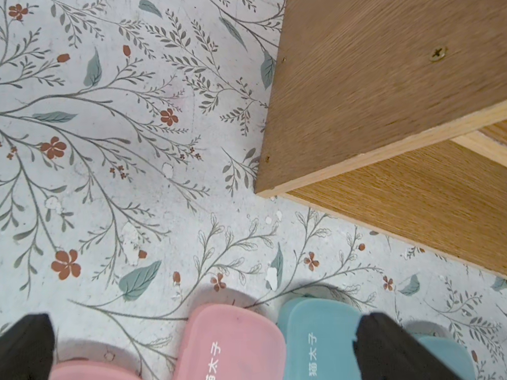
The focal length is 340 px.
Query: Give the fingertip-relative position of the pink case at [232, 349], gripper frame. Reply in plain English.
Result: Roughly 1.2 centimeters to the right, 13.0 centimeters down and 7.9 centimeters forward.
